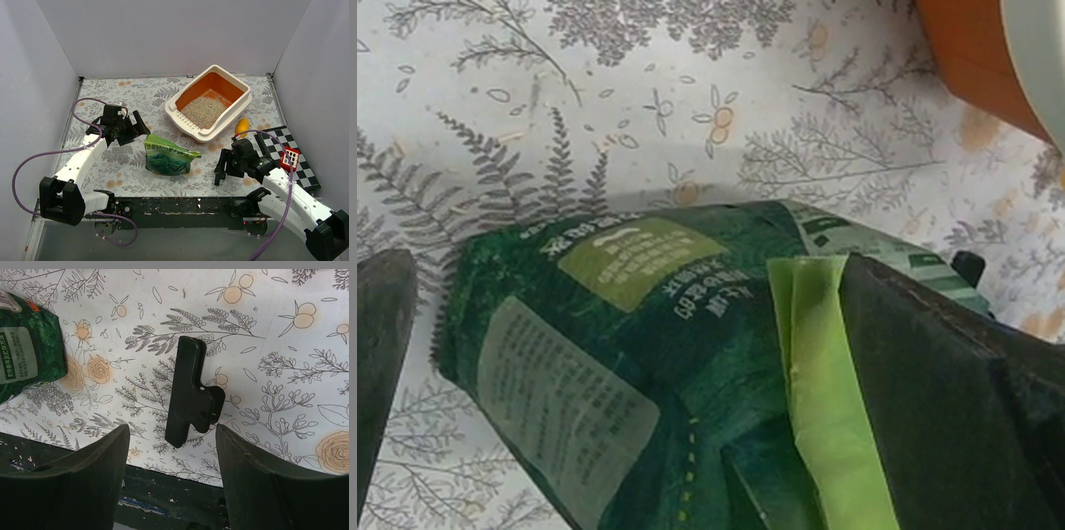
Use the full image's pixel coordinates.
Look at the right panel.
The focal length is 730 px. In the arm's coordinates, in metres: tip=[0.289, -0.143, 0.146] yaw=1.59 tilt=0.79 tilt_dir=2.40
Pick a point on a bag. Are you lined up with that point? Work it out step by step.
Bag: pixel (650, 417)
Spot straight below the gripper: (418, 130)
Offset right in the image ≈ 0.020 m
Offset up in the image ≈ -0.055 m
Image right, in the arm's axes = (cos(yaw), sin(yaw)) = (cos(1.59), sin(1.59)) = (-0.019, 1.000)
Image up, in the arm's axes = (-sin(yaw), cos(yaw)) = (-1.000, -0.019)
Move = offset right · image right + offset up · image up = 0.020 · (-0.019, 1.000) + (-0.055) · (-1.000, -0.019) = (0.055, 0.021) m
New position = tip + move = (0.289, -0.143) + (0.055, 0.021) = (0.344, -0.122) m
Length of the move = √(0.055² + 0.021²) = 0.059 m
Lined up (within 0.02 m)? 0.059 ≥ 0.02, so no
